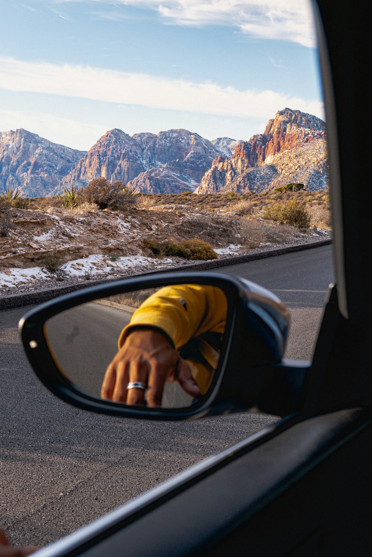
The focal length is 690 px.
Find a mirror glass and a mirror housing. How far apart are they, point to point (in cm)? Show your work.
Mirror glass: at (143, 344), depth ≈ 57.4 cm
Mirror housing: at (236, 350), depth ≈ 56.4 cm
Offset in the image plane ≈ 7.7 cm
Depth offset = 57.4 − 56.4 = 1.0 cm
Total distance = √(offset in the image plane² + depth offset²) = √(7.7² + 1.0²) = 7.8 cm
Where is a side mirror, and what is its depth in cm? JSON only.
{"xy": [158, 344], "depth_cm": 56.6}
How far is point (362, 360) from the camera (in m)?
0.594
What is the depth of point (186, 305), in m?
0.584
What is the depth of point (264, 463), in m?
0.583
